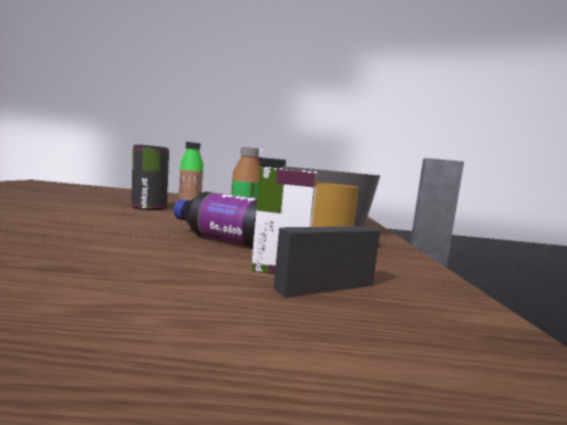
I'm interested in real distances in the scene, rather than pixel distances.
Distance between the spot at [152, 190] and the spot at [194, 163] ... 9.6 centimetres
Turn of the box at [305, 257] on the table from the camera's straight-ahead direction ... 60 degrees
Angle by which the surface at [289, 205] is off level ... 90 degrees
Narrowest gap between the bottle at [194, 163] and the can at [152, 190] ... 2.2 centimetres
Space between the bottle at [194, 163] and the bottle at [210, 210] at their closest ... 17.5 centimetres
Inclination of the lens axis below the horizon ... 8 degrees
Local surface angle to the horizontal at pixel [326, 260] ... 90 degrees
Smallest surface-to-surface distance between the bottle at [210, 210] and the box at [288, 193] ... 3.7 centimetres
